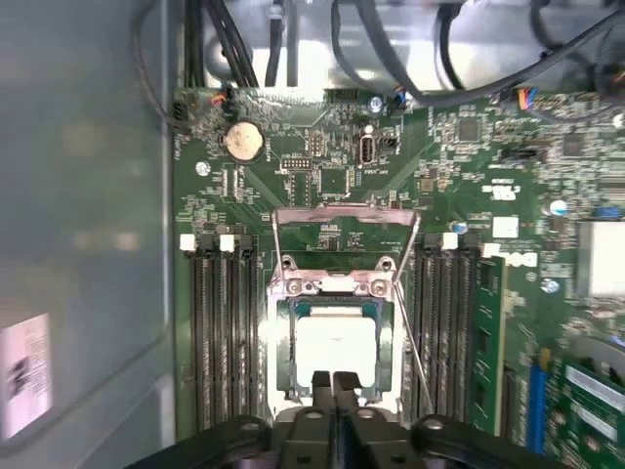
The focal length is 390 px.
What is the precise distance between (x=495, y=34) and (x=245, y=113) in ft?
0.503

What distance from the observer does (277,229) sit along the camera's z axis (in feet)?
0.679

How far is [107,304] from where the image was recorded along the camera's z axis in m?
0.154

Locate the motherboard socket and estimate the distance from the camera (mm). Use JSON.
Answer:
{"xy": [284, 332], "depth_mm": 219}

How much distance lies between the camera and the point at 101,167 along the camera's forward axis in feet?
0.486

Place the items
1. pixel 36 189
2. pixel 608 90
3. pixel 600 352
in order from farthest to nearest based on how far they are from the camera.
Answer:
pixel 608 90
pixel 600 352
pixel 36 189

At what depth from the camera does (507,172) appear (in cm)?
21.6

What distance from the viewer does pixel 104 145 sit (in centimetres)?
15.0

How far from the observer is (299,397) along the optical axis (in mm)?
218

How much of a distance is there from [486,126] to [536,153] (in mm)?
30

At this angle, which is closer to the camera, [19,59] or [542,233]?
[19,59]

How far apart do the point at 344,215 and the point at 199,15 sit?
147 millimetres

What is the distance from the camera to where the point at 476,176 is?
0.216m

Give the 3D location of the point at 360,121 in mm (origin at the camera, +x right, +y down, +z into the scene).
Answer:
(28, -66, 216)

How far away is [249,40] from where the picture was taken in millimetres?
229

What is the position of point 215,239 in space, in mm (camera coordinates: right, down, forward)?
(-51, 0, 205)

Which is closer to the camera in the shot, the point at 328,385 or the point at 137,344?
the point at 328,385

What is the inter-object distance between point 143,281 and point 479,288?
0.573 ft
